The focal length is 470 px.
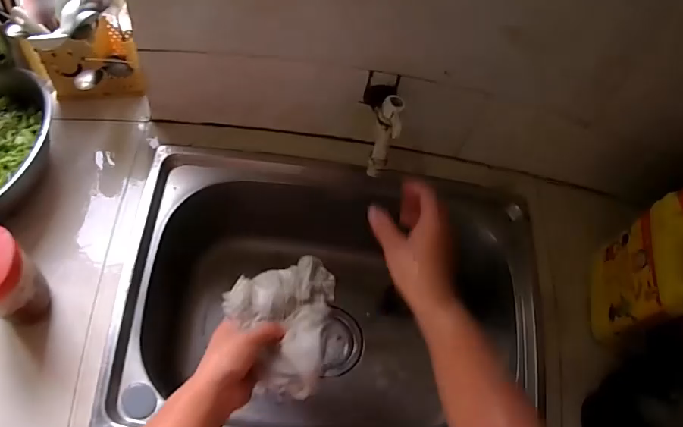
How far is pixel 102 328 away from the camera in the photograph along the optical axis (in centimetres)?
45.7

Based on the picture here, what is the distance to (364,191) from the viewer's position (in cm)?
70.4

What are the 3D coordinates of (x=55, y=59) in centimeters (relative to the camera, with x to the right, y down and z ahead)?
(-38.8, -23.4, 54.2)

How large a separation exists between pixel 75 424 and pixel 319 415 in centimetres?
34.0

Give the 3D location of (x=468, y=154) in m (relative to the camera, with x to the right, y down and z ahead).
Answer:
(0.188, -0.089, 0.668)

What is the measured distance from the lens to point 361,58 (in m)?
0.526

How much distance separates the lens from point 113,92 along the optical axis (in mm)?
619

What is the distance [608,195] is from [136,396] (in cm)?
81.5

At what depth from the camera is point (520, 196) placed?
0.683 metres

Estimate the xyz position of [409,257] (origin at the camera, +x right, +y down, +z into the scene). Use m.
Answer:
(0.059, 0.037, 0.395)

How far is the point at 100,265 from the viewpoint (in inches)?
19.63

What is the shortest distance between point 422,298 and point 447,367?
0.059m

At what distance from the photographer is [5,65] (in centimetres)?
52.1

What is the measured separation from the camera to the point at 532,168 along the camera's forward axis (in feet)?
2.250

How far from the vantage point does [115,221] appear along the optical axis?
20.96 inches
